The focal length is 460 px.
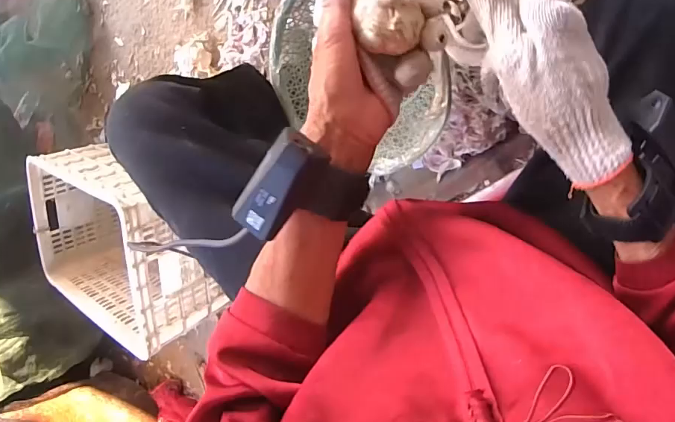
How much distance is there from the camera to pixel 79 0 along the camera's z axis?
114.3cm

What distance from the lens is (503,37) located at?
22.7 cm

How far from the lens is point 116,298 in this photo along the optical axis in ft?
3.487

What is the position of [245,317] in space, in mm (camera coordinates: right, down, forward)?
(-69, 80, 331)

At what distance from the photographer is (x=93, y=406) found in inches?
52.19

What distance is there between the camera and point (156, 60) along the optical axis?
42.72 inches

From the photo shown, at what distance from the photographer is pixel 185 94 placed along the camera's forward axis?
18.42 inches

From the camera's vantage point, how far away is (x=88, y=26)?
1237mm

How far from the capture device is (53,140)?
1.502m

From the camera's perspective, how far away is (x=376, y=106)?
0.310 meters

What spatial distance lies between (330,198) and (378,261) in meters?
0.073

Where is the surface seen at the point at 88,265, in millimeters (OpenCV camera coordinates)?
(-740, 170, 1213)

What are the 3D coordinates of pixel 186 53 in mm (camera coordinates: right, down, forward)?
(-345, -347, 946)
